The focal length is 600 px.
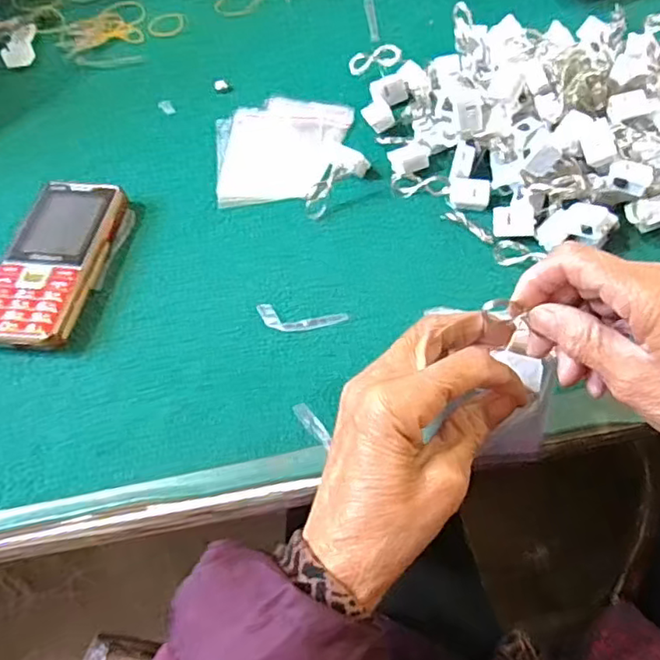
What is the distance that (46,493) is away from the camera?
36.3 cm

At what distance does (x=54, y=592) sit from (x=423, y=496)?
2.630ft

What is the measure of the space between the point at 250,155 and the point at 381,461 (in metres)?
0.306

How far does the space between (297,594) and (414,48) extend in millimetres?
453

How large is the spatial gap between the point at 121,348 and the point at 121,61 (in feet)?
0.936

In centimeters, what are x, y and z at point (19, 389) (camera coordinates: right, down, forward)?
(-17.9, 3.6, 40.2)

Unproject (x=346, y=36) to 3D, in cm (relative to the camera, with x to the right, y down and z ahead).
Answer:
(2.0, -25.6, 53.2)

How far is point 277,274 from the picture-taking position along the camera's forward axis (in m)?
0.414

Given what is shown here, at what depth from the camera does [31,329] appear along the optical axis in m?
0.397

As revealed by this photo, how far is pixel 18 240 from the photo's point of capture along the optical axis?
1.436 feet

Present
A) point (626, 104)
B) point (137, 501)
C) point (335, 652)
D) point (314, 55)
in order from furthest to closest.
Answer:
point (314, 55)
point (626, 104)
point (137, 501)
point (335, 652)

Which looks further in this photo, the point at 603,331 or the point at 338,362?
the point at 338,362

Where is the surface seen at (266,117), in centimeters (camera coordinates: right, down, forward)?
(-4.4, -16.7, 49.3)

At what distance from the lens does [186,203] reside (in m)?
0.459

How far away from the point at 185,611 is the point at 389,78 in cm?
39.4

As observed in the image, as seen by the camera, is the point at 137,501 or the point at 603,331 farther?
the point at 137,501

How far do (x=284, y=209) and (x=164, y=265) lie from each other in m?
0.089

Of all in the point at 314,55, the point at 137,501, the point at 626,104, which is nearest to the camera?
the point at 137,501

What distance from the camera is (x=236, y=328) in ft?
1.306

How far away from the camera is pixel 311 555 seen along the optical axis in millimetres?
255

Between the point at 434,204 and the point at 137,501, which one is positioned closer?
the point at 137,501

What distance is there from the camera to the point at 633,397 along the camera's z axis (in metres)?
0.239

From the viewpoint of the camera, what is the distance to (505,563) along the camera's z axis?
2.626 feet
